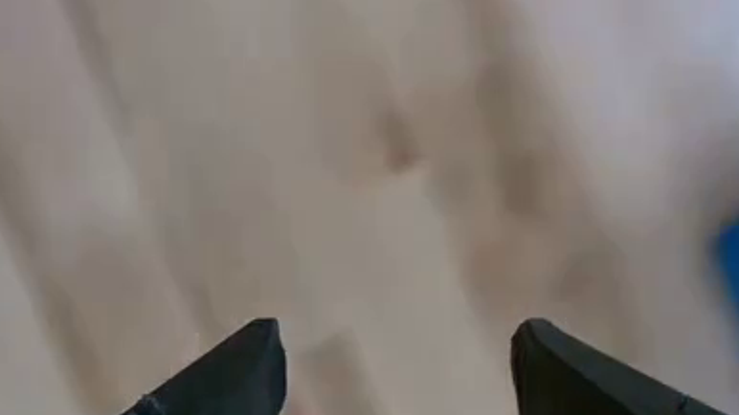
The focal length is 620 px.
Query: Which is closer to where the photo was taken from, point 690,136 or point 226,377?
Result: point 226,377
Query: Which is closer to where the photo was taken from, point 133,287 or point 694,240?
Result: point 133,287
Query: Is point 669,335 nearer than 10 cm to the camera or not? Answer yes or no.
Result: no
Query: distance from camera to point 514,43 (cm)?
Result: ~22.5 cm
